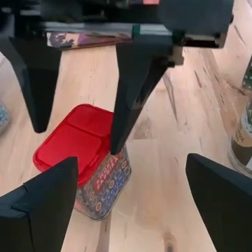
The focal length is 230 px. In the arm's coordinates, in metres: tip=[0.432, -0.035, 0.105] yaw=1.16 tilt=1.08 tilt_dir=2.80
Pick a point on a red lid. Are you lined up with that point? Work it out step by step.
Red lid: pixel (72, 150)
Going straight down, the gripper lands at: (141, 236)
Error right in the image ≈ -0.042 m
Error up in the image ≈ 0.034 m
Image right, in the arm's axes = (cos(yaw), sin(yaw)) = (cos(1.16), sin(1.16)) = (0.399, 0.917)
Image up, in the arm's axes = (-sin(yaw), cos(yaw)) = (-0.917, 0.399)
Move = error right * image right + error up * image up = -0.042 * (0.399, 0.917) + 0.034 * (-0.917, 0.399) = (-0.048, -0.025) m
Target = tip + move = (0.432, -0.035) + (-0.048, -0.025) = (0.384, -0.060) m
Distance to move = sqrt((-0.048)^2 + (-0.025)^2) = 0.054 m
Lined up (within 0.02 m)? 0.054 >= 0.02, so no
